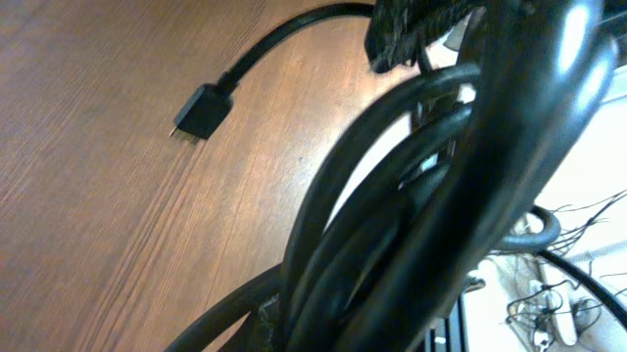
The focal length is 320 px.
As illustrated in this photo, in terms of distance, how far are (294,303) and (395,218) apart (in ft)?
0.09

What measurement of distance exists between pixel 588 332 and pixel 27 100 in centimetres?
195.4

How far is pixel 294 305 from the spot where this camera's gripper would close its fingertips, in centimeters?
2.7

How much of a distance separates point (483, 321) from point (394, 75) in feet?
4.08

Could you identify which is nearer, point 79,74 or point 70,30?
point 79,74

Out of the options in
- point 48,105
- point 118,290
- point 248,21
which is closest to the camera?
point 118,290

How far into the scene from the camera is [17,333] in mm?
303

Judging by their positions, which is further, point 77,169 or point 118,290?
point 77,169

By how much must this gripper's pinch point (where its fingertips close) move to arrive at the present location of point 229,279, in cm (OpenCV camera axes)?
(-9.8, 8.7, 27.7)

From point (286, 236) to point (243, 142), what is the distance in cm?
15.4

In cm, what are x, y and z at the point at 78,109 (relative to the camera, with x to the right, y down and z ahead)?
(-32.2, -9.3, 43.1)

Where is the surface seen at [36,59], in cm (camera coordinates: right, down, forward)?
(-39.8, -16.9, 45.2)

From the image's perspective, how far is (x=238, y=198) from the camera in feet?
1.39

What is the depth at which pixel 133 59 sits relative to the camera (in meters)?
0.49

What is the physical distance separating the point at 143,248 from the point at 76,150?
6.40 inches

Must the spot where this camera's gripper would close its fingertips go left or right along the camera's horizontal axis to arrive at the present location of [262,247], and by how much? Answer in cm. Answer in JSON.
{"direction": "left", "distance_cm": 6.4}

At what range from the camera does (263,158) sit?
0.46 metres

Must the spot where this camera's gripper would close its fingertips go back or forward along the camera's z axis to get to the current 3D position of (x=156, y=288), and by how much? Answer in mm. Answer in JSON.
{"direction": "forward", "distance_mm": 254}

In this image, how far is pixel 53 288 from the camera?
0.33 meters

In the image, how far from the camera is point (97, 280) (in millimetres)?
339

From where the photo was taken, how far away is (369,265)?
0.210ft

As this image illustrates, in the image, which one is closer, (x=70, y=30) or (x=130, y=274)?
(x=130, y=274)

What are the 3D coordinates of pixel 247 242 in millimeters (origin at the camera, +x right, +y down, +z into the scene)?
(-84, 83, 398)

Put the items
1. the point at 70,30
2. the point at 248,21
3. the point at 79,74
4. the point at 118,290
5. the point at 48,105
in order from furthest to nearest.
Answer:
the point at 248,21 → the point at 70,30 → the point at 79,74 → the point at 48,105 → the point at 118,290

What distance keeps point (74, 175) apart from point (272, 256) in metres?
0.26

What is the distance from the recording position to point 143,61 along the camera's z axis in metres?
0.50

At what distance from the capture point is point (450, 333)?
384 mm
